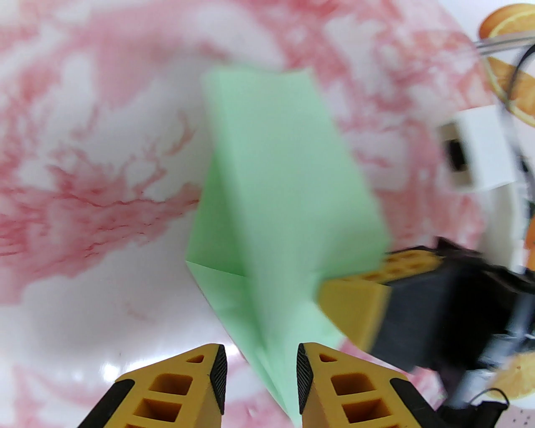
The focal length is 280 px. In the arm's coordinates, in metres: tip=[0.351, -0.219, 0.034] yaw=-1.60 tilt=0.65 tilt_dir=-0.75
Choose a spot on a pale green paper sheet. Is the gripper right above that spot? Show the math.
Pale green paper sheet: pixel (289, 216)
Where the gripper would land: (212, 317)
Offset right in the image ~ 0.039 m
Offset up in the image ~ 0.046 m
Image right, in the arm's axes = (cos(yaw), sin(yaw)) = (cos(-1.60), sin(-1.60)) = (-0.029, -1.000)
Image up, in the arm's axes = (-sin(yaw), cos(yaw)) = (1.000, -0.029)
Move = offset right * image right + offset up * image up = 0.039 * (-0.029, -1.000) + 0.046 * (1.000, -0.029) = (0.045, -0.040) m
Goal = tip + move = (0.351, -0.219) + (0.045, -0.040) = (0.396, -0.259) m
Distance to move = sqrt(0.045**2 + (-0.040)**2) = 0.060 m
Lined up (within 0.02 m)? 0.060 >= 0.02, so no
